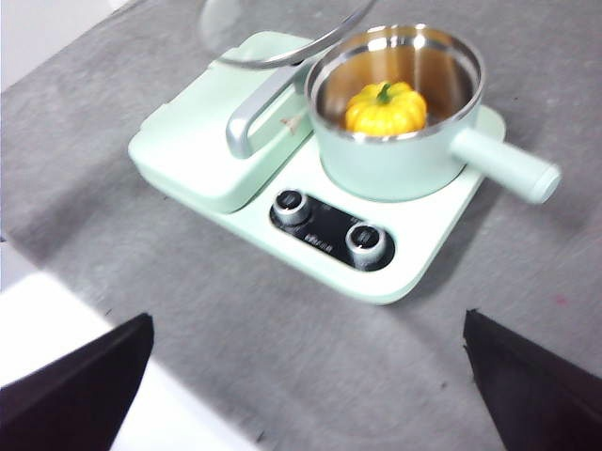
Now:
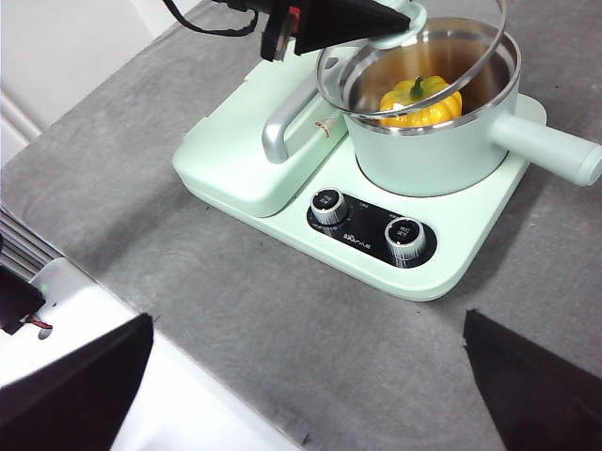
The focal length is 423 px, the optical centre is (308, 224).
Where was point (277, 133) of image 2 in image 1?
[241, 129]
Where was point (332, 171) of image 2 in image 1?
[296, 170]
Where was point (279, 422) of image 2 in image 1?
[234, 420]
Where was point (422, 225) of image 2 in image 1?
[383, 231]
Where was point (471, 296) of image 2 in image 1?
[426, 300]
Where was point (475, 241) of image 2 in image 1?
[432, 249]
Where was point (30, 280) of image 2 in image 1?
out of view
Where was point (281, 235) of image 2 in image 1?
[242, 232]
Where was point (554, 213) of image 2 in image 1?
[505, 223]
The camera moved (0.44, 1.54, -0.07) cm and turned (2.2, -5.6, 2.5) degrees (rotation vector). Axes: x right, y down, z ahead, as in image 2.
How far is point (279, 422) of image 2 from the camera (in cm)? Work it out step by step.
In image 1: (234, 420)
Lens distortion: small
Without the rotation = (234, 420) rotated by (-2.2, 5.6, -2.5) degrees = (284, 440)
Shift in y = 440 - 422 = 18 px
Pixels from centre = 440 - 224 = 216 px
Depth = (focal length * move down - pixels from centre * move ahead) / shift = (423 * 1.54 - 216 * (-0.07)) / 18 = (651.42 - (-15.12)) / 18 = 666.54 / 18 = 37.0 cm
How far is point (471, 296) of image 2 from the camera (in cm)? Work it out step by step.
In image 1: (426, 300)
Lens distortion: small
Without the rotation = (426, 300) rotated by (-2.2, 5.6, -2.5) degrees = (477, 313)
Shift in y = 313 - 296 = 17 px
Pixels from centre = 313 - 224 = 89 px
Depth = (focal length * move down - pixels from centre * move ahead) / shift = (423 * 1.54 - 89 * (-0.07)) / 17 = (651.42 - (-6.23)) / 17 = 657.65 / 17 = 38.7 cm
